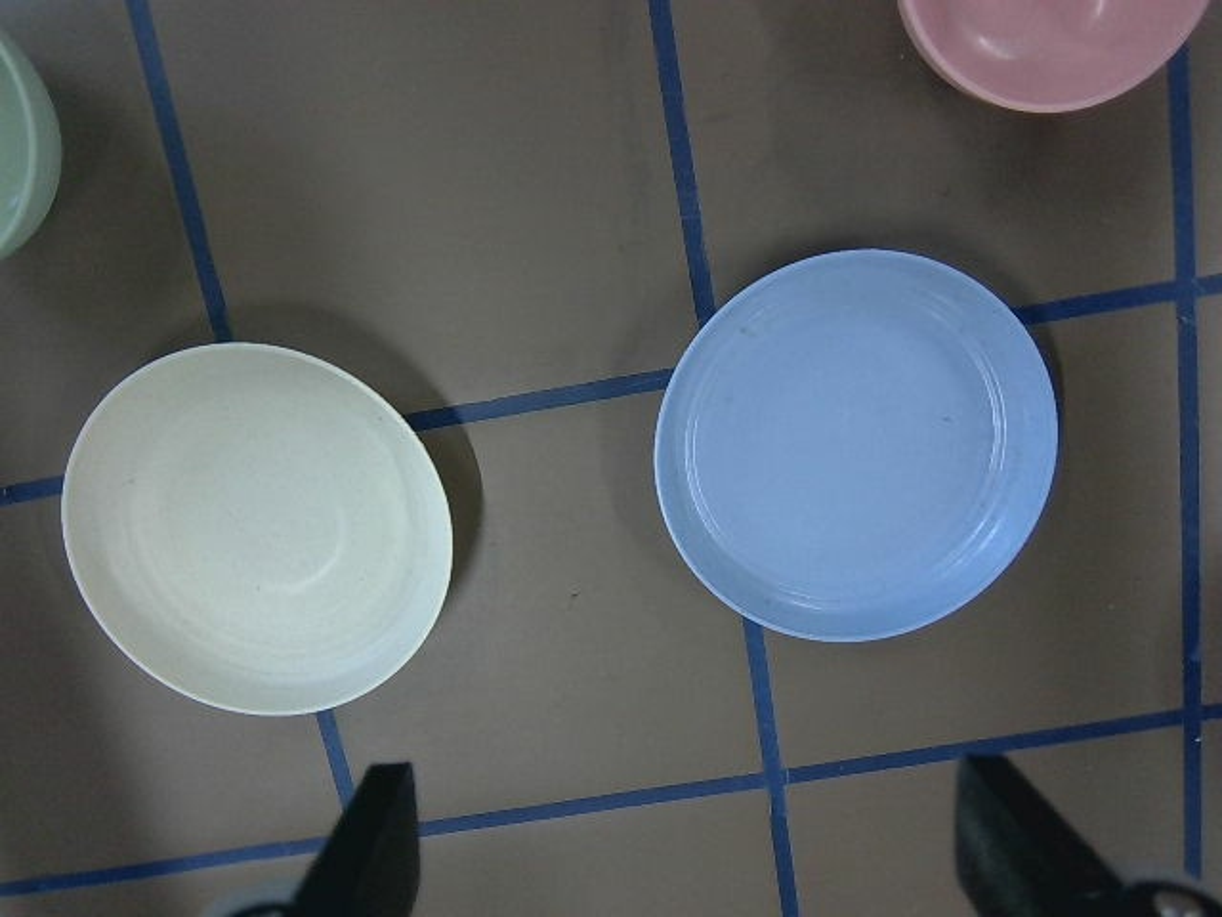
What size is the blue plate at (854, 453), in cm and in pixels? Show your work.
Real span: about 20.1 cm
Edge pixels: (655, 446), (1054, 446)
Span in pixels = 1054 - 655 = 399 px
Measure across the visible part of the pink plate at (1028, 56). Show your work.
Real span: about 10.5 cm
Edge pixels: (923, 56), (1169, 56)
Span in pixels = 1169 - 923 = 246 px
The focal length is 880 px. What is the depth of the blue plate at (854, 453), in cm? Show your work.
Depth = focal length * real span / span in pixels = 880 * 20.1 / 399 = 44.3 cm
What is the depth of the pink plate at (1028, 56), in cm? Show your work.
Depth = focal length * real span / span in pixels = 880 * 10.5 / 246 = 37.6 cm
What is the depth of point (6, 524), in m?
0.48
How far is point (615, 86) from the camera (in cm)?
42.7
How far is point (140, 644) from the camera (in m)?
0.47
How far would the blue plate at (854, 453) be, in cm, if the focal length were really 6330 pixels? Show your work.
Depth = focal length * real span / span in pixels = 6330 * 20.1 / 399 = 318.9 cm
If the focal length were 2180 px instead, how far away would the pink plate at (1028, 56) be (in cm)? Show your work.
Depth = focal length * real span / span in pixels = 2180 * 10.5 / 246 = 93.0 cm
